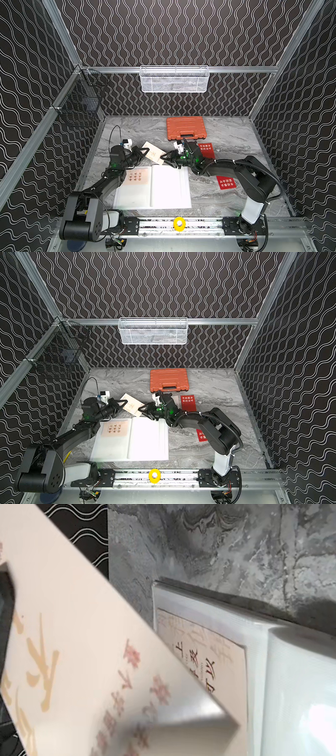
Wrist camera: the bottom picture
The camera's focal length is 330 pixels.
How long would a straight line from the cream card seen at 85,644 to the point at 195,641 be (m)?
About 0.194 m.
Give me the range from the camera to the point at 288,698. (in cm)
About 18.0 cm.
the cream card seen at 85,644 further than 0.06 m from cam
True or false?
True.
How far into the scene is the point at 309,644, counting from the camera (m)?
About 0.168 m.
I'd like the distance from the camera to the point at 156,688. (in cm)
About 7.9 cm.
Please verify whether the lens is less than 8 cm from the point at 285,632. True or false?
False.
